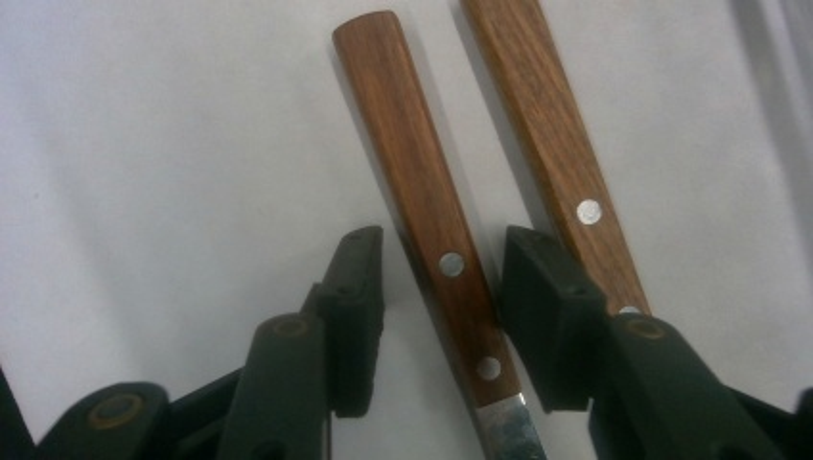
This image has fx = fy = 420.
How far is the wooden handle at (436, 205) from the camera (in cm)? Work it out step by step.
Real size ≈ 1.4 cm
Edge pixels: (401, 218), (457, 198)
Apparent size = √((457 - 401)² + (218 - 198)²) = 59 px
Distance = focal length · real size / apparent size = 420 · 1.4 / 59 = 10.0 cm
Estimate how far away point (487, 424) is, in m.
0.105
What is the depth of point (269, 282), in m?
0.110
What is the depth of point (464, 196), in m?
0.109
